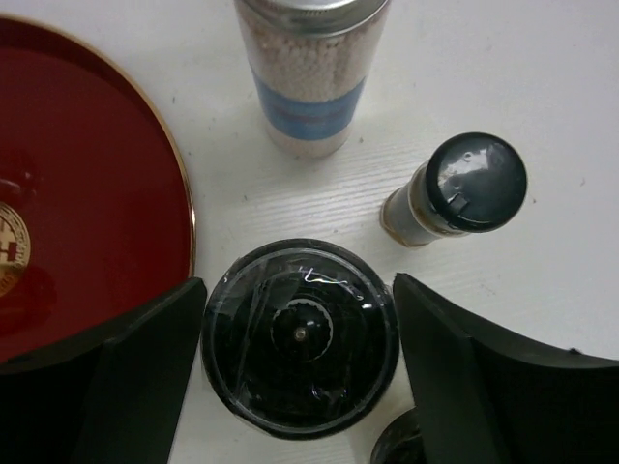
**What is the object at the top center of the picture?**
It is a clear container filled with pale grains, with a blue band around it and a metallic top.

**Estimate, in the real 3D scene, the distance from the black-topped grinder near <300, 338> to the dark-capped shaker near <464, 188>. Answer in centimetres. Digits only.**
8.9

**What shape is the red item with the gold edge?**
It looks round, though only part of it is in view.

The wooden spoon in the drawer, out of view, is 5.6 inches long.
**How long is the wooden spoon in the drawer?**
The wooden spoon in the drawer is 5.6 inches long.

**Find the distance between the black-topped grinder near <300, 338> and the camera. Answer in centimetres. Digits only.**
11.7

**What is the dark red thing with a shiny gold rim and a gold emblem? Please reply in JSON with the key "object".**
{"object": "plate or tray"}

